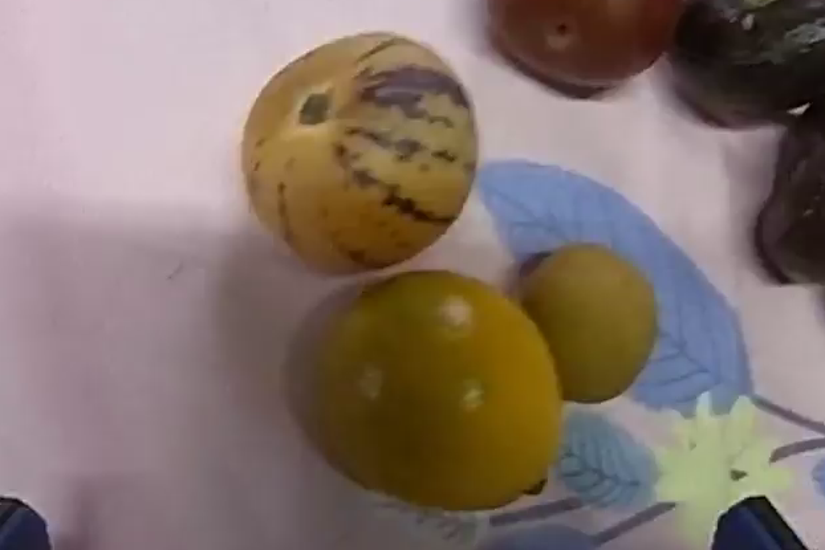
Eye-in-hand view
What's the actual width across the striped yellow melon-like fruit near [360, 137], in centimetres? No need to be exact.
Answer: 4 cm, roughly.
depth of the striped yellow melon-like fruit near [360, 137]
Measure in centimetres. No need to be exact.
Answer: The depth is 13 cm.
